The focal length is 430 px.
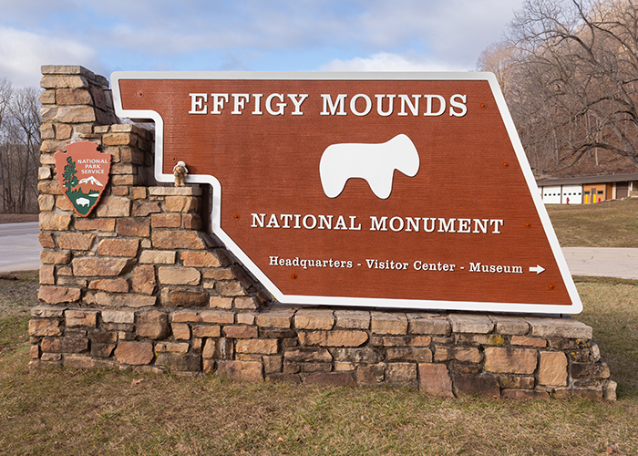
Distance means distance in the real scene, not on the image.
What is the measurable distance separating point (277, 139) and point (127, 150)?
54.8 inches

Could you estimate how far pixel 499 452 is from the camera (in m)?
2.86

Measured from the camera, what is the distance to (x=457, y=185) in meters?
3.79

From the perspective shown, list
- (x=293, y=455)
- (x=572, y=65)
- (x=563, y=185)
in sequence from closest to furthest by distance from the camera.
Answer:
(x=293, y=455) → (x=572, y=65) → (x=563, y=185)

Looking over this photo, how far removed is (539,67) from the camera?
2006 cm

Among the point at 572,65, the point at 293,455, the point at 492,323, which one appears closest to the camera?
the point at 293,455

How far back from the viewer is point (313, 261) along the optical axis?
12.9 ft

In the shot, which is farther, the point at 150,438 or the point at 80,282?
the point at 80,282

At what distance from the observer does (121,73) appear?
4047mm

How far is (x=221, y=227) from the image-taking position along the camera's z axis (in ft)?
13.2

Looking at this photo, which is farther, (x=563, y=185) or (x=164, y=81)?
(x=563, y=185)

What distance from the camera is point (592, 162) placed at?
43.5m

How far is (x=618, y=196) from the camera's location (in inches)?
1321

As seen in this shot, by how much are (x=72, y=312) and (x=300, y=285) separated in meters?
2.15

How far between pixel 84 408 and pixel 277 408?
152 centimetres

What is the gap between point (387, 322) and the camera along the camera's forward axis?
369 cm

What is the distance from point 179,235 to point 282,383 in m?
1.63

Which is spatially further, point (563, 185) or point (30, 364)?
point (563, 185)

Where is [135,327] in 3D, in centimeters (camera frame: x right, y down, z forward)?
(-170, 92, 396)

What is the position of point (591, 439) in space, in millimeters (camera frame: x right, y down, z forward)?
(1924, 1487, 3018)

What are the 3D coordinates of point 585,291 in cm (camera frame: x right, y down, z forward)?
(487, 116, 783)

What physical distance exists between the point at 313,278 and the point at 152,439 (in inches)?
70.0

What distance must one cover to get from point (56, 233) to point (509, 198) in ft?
13.7
